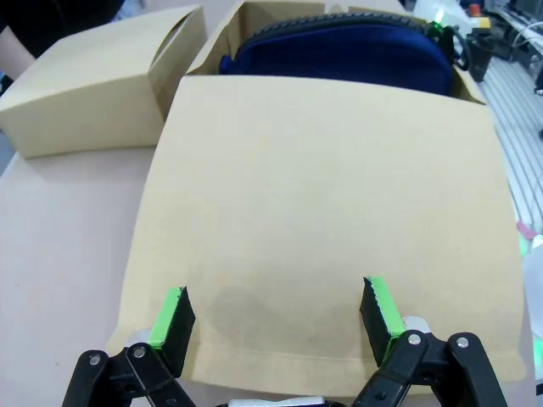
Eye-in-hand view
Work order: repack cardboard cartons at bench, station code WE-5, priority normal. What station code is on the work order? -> WE-5
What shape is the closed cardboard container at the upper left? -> Rectangular box
Tell me the distance from the camera to the spot at (205, 133). Reply in plain English. -> 19.3 cm.
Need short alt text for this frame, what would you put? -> Robot grippers facing an open cardboard box
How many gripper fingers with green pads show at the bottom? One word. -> Two
